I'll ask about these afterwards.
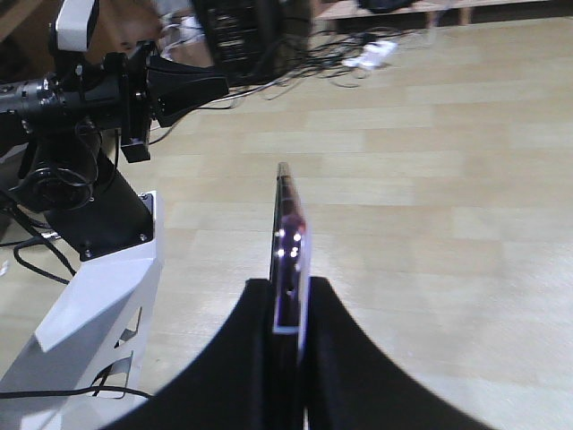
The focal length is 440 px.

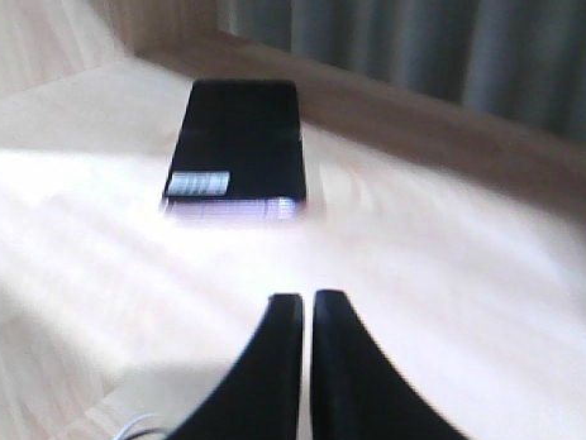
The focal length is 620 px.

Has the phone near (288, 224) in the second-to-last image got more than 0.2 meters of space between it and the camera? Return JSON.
{"estimate": false}

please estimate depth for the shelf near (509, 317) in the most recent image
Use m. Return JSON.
{"estimate_m": 0.26}

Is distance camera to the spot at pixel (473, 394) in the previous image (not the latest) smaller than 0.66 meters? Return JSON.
{"estimate": false}

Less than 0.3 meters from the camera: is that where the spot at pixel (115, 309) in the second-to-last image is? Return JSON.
{"estimate": false}

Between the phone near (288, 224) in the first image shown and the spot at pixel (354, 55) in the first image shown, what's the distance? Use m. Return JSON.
{"estimate_m": 2.04}

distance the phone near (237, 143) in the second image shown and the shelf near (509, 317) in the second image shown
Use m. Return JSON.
{"estimate_m": 0.19}

